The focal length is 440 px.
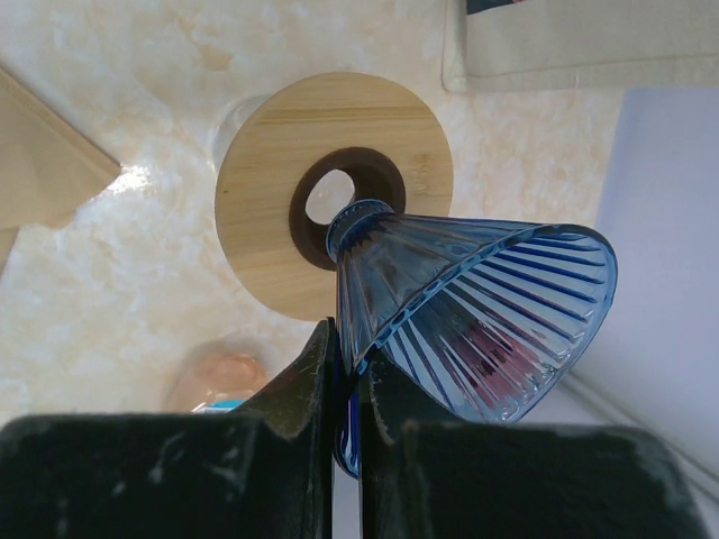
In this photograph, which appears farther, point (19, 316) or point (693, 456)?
point (693, 456)

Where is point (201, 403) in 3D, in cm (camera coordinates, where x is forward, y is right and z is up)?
(33.6, -12.1, -10.0)

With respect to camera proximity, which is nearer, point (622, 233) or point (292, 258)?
point (292, 258)

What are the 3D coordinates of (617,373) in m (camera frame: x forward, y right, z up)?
(0.593, 0.351, -0.136)

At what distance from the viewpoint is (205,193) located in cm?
31.4

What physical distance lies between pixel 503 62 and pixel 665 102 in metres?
0.255

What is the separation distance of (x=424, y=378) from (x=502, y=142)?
32.6 cm

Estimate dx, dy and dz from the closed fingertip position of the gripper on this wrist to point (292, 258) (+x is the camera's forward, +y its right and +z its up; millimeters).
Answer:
(54, -27, 27)

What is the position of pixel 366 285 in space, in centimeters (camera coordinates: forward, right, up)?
(12.6, 0.2, -0.4)

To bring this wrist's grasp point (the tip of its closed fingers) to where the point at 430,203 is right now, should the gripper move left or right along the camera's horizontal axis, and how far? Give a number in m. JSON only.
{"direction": "right", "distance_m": 0.040}

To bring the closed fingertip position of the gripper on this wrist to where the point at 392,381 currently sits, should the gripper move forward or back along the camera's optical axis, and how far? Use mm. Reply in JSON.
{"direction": "back", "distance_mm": 54}

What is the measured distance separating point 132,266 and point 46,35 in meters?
0.146

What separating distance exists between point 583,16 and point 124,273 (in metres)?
0.328

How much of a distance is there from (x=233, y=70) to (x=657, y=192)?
0.454 meters

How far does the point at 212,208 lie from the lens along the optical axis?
1.055 ft

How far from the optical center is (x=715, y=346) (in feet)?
1.532

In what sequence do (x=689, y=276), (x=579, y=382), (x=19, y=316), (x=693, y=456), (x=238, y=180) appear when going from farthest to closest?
(x=579, y=382) → (x=693, y=456) → (x=689, y=276) → (x=19, y=316) → (x=238, y=180)

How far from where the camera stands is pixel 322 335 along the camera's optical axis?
13.0 cm

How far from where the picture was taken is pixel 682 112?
17.11 inches

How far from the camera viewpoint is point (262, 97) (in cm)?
30.4

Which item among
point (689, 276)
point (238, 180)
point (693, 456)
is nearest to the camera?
point (238, 180)

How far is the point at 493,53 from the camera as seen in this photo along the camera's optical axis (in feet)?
1.021

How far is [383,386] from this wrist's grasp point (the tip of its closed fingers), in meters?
0.058

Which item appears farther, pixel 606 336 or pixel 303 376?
pixel 606 336

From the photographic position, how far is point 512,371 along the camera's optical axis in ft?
0.551

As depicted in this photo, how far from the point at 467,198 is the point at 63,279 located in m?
0.346

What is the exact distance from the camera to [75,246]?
0.290 meters
